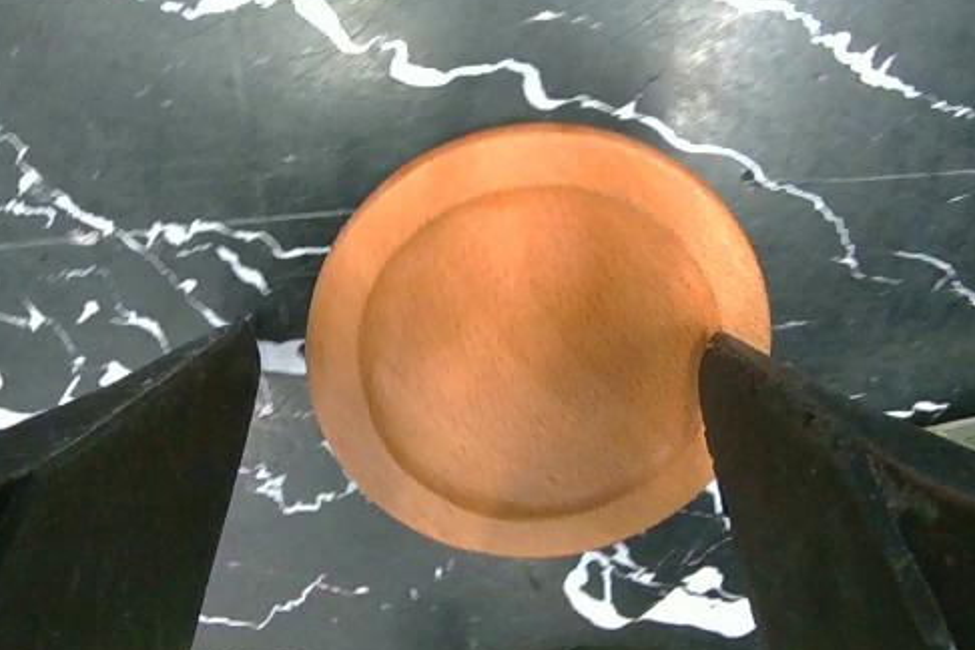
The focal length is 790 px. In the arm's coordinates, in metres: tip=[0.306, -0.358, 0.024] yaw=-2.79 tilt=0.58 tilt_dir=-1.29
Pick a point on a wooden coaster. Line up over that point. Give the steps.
Wooden coaster: at (538, 336)
Spot straight below the gripper: (473, 349)
Error right in the image ~ 0.012 m
Error up in the image ~ 0.003 m
Image right, in the arm's axes = (cos(yaw), sin(yaw)) = (cos(-2.79), sin(-2.79)) = (-0.939, -0.344)
Image up, in the arm's axes = (-sin(yaw), cos(yaw)) = (0.344, -0.939)
Move = error right * image right + error up * image up = 0.012 * (-0.939, -0.344) + 0.003 * (0.344, -0.939) = (-0.010, -0.007) m
Goal = tip + move = (0.306, -0.358) + (-0.010, -0.007) = (0.296, -0.365) m
Length of the move = sqrt((-0.010)**2 + (-0.007)**2) = 0.012 m
Lined up before the move (within 0.02 m)? 0.012 < 0.02, so yes
